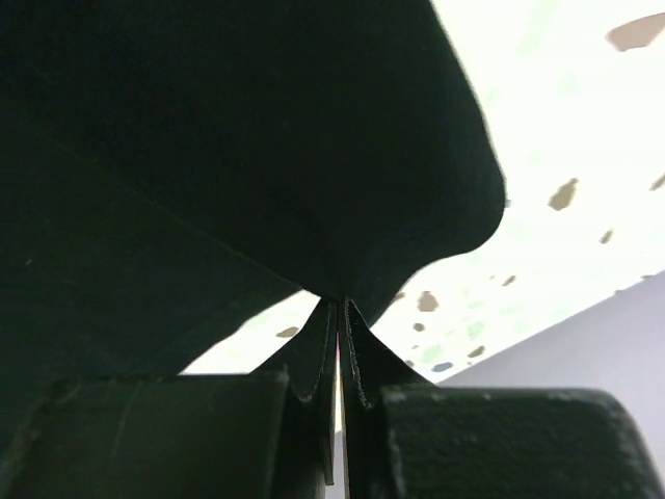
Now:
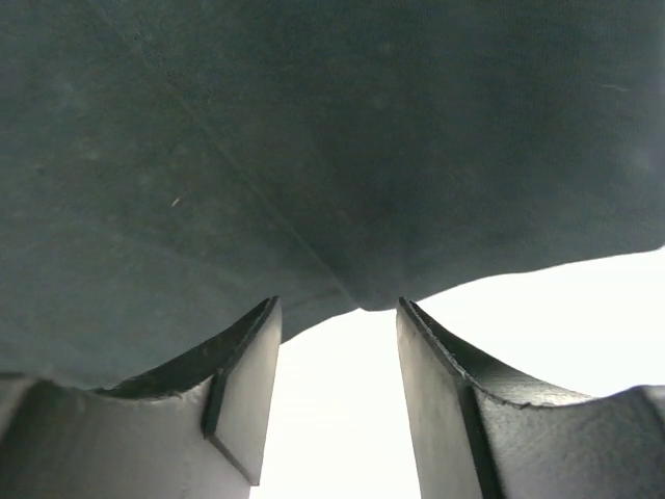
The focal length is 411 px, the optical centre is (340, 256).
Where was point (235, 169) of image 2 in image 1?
[78, 229]
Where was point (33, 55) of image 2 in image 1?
out of view
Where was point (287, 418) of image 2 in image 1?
hidden
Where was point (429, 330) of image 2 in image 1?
on the gripper
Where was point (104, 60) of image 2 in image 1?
out of view
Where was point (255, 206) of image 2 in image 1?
[107, 257]
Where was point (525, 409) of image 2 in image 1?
on the gripper
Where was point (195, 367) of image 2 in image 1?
on the gripper
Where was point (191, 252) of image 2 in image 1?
[61, 307]
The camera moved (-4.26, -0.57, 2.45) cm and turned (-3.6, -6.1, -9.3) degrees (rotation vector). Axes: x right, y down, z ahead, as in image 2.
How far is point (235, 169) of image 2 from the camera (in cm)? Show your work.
Same point in image 1: (78, 229)
Lens distortion: small
Corrected for the turn = (78, 229) rotated by (3.6, 6.1, 9.3) degrees = (143, 169)
Shift in x = 143 - 235 = -92 px
Pixels from centre = 143 - 340 = -197 px
Depth = (focal length × move right - pixels from centre × move ahead) / shift = (411 × (-4.26) - (-197) × 2.45) / (-92) = (-1750.86 - (-482.65)) / (-92) = -1268.21 / (-92) = 13.8 cm
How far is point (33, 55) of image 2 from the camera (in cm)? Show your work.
Same point in image 1: out of view, so can't triangulate
Depth by eye ≈ 10.4 cm
